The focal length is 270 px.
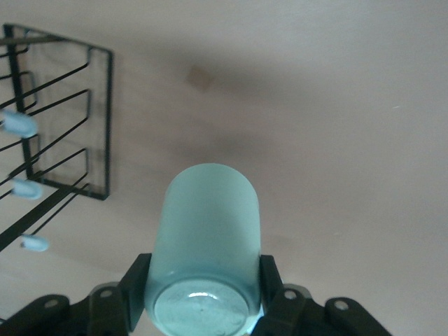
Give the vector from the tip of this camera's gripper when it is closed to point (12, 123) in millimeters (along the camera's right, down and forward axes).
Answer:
(-164, -97, 57)

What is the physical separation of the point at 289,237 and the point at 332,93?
0.751 ft

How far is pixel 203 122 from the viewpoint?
35.8 cm

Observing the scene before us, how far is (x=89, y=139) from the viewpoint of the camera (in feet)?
1.275

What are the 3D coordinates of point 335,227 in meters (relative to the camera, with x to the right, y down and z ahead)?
(0.167, 0.088, 0.411)

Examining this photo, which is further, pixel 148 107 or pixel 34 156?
pixel 34 156

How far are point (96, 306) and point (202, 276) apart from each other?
4.3cm

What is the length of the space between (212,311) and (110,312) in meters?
0.047

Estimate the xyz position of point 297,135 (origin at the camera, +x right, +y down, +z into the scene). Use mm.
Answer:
(92, -44, 350)

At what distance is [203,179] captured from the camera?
17.6 centimetres

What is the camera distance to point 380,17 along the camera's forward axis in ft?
0.918

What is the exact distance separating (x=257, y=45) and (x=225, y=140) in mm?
123

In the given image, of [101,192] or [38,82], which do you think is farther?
[101,192]

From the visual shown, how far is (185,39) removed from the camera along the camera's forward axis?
31.2cm

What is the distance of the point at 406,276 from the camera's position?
0.440 metres

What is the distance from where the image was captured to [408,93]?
31.1 centimetres

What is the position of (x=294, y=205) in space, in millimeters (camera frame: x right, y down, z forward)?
(101, 54, 401)

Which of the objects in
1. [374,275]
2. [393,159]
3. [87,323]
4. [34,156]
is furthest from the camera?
[374,275]

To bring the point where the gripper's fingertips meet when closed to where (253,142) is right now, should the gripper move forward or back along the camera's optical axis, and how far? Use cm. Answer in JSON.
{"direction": "forward", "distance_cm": 19.9}

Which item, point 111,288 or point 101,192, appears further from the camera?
point 101,192

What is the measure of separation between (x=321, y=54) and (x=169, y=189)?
23.5cm

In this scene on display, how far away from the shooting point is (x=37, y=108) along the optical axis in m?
0.376

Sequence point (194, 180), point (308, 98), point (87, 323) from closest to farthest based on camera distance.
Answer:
point (87, 323), point (194, 180), point (308, 98)

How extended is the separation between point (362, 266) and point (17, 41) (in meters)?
0.584

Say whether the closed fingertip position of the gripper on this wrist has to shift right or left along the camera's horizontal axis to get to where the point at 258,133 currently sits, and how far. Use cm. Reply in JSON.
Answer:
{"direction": "right", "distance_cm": 5.4}

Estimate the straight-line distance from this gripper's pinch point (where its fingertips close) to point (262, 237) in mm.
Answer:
287

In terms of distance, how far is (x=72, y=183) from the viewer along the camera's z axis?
432 mm
